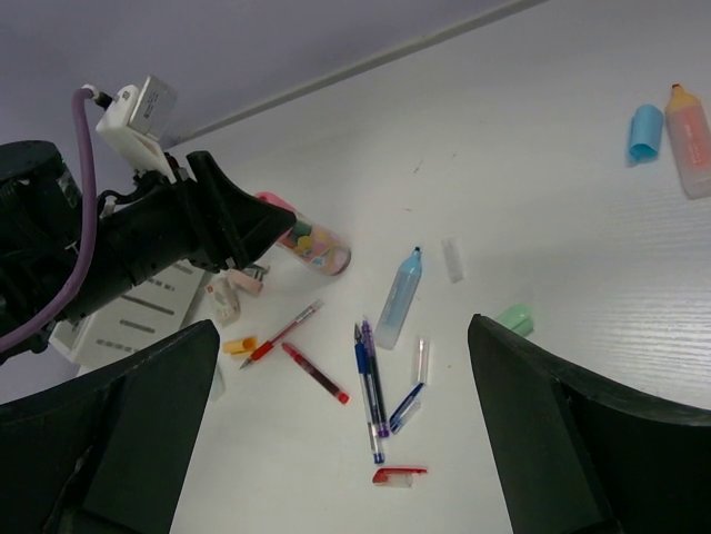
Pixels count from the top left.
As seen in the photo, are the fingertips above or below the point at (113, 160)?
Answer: below
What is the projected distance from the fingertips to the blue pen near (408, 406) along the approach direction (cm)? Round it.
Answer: 7
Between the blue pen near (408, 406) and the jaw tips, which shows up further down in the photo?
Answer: the blue pen near (408, 406)
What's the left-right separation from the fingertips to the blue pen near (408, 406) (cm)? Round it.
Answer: 5 right
